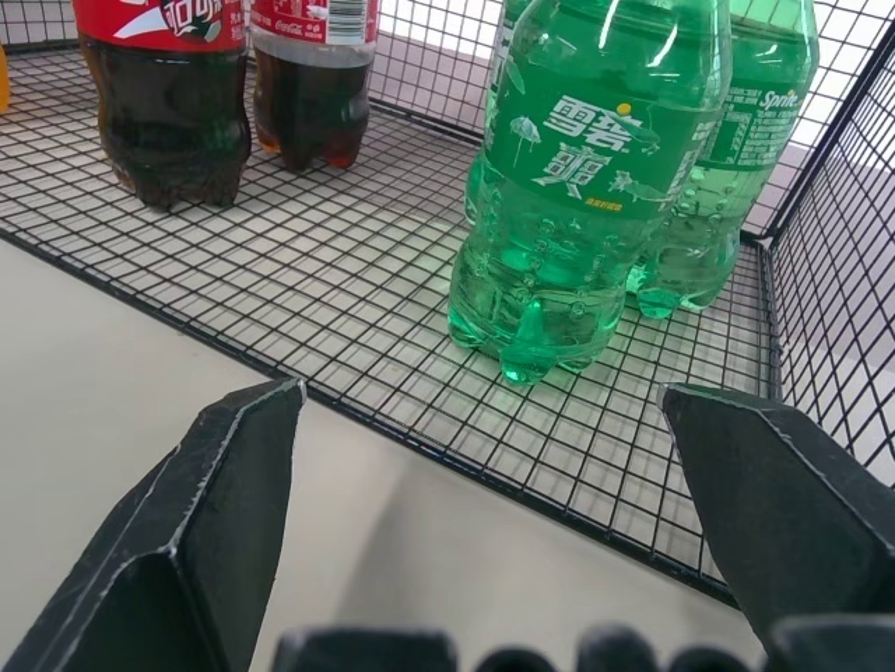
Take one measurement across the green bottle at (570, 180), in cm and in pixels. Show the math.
Physical span ≈ 5.8 cm
Endpoints: (479, 159), (669, 203)
Apparent span = √((669 − 479)² + (203 − 159)²) = 195 px
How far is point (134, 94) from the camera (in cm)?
21.7
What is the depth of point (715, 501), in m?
0.09
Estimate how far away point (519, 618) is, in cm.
13.7
